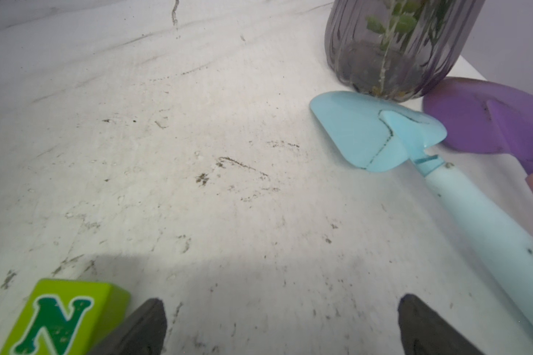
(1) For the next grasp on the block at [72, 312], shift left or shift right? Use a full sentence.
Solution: In the photo, the block at [72, 312] is found to the left of the gripper.
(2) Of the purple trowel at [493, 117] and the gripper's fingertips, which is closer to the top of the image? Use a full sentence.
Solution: The purple trowel at [493, 117] is nearer the top of the image than the gripper's fingertips.
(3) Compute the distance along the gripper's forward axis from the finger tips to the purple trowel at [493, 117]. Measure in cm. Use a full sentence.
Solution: Looking down the gripper's axis, the fingertips are behind the purple trowel at [493, 117] by 9.5 cm.
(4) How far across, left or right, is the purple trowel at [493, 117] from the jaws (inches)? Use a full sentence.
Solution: Compared with the fingertips, the purple trowel at [493, 117] sits off to the side by 5.5 in to the right.
